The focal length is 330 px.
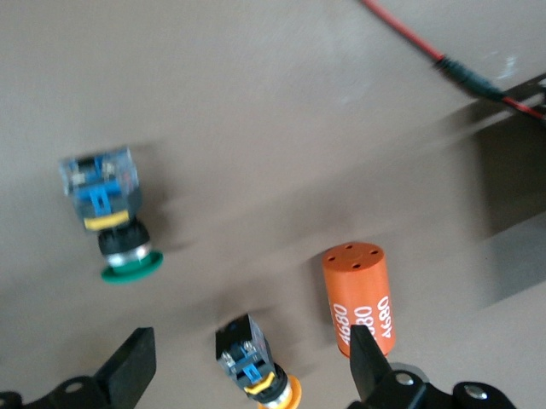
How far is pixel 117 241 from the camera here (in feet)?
0.641

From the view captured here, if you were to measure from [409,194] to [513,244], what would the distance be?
12.0 centimetres

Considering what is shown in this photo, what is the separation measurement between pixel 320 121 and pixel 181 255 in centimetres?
13.6

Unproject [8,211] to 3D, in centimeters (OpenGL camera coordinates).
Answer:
(-16.8, -0.2, -20.5)

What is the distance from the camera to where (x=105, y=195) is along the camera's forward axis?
0.600 ft

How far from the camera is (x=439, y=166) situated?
256 mm

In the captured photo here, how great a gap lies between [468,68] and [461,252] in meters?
0.149

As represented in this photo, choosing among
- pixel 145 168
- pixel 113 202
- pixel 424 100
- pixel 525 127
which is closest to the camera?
pixel 113 202

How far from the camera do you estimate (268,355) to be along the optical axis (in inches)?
9.83

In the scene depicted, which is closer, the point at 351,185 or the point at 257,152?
the point at 257,152

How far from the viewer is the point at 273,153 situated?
228mm

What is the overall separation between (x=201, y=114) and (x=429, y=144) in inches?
6.63

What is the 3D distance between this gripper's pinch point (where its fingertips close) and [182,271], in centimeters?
9.6

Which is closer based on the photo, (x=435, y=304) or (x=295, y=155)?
(x=295, y=155)

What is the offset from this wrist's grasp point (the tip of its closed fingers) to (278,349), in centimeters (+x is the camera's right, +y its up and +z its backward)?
(1.3, -5.6, -11.1)

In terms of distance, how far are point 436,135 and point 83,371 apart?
31.8cm

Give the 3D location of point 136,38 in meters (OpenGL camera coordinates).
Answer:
(-0.082, 0.100, -0.193)

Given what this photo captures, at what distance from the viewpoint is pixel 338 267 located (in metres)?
0.229

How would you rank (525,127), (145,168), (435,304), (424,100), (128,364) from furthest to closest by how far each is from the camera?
1. (435,304)
2. (525,127)
3. (424,100)
4. (145,168)
5. (128,364)

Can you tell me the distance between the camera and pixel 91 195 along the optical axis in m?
0.181

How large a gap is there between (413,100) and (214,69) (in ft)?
0.463

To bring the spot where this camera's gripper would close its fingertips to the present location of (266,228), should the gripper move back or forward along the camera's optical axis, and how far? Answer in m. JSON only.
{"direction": "forward", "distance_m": 0.078}

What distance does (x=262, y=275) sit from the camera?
0.830 ft

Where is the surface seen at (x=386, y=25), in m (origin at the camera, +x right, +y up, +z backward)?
(0.074, 0.122, -0.219)

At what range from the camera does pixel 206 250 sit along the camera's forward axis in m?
0.238

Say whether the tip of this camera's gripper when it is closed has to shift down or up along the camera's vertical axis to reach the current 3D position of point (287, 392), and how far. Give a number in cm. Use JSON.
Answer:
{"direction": "down", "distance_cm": 8.1}

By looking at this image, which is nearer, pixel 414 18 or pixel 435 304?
pixel 414 18
